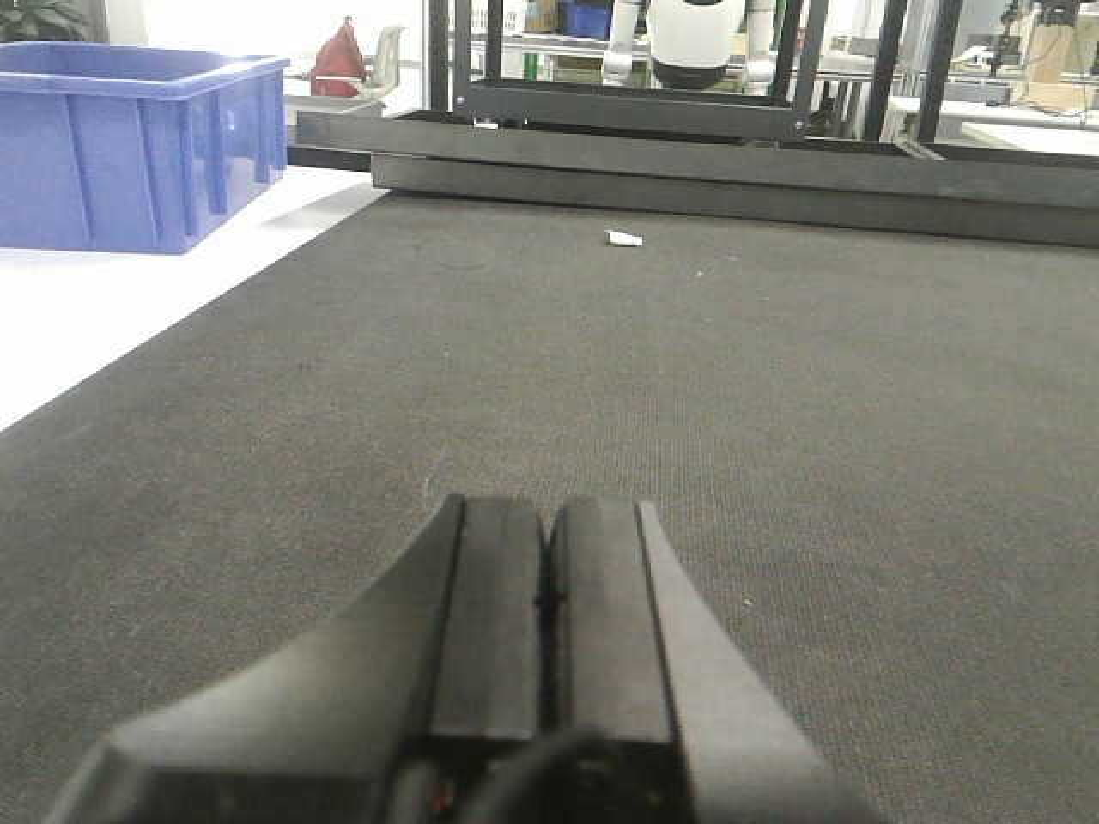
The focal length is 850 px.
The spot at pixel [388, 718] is 16 cm above the table.
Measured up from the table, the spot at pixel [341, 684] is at 15 cm.
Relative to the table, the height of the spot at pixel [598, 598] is 15 cm.
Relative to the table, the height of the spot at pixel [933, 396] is 0 cm.
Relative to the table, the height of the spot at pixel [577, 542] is 15 cm.
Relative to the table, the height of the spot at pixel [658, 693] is 15 cm.
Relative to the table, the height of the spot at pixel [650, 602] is 15 cm.
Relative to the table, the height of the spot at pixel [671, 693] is 15 cm.
